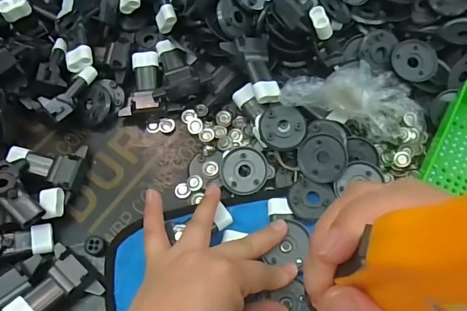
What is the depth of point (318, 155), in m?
0.352
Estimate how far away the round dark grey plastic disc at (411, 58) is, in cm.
38.9
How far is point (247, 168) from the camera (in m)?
0.364
